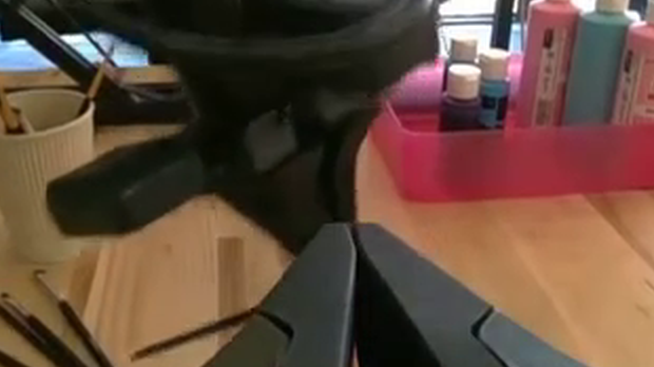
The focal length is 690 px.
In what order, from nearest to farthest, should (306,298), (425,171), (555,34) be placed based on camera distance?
(306,298) < (425,171) < (555,34)

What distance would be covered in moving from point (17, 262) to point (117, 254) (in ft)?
0.233

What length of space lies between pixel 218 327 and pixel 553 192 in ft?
1.024

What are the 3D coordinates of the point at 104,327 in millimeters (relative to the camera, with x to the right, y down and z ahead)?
(-141, 91, 435)

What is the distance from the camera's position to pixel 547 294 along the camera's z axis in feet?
1.568

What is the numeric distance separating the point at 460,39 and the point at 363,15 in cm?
44.6

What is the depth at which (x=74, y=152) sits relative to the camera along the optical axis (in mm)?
458

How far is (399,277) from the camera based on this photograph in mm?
85

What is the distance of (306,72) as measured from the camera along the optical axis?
23.5 centimetres

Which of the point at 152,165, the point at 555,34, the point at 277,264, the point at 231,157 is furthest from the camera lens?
the point at 555,34

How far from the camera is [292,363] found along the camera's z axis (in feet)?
0.209

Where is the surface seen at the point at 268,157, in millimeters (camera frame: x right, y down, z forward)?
(-21, -10, 247)

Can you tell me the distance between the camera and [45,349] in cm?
41.3

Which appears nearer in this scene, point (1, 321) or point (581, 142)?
point (1, 321)

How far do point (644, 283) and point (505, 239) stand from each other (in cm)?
9.8

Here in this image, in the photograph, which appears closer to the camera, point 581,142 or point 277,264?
point 277,264

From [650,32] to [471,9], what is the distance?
3158 mm

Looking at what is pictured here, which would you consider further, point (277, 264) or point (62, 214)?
point (277, 264)

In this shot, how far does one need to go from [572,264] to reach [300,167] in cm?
31.7

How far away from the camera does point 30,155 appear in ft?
1.434

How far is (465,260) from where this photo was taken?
0.510 m

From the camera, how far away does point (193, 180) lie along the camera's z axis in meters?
0.223

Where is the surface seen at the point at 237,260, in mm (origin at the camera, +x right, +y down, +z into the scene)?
(-66, 55, 503)
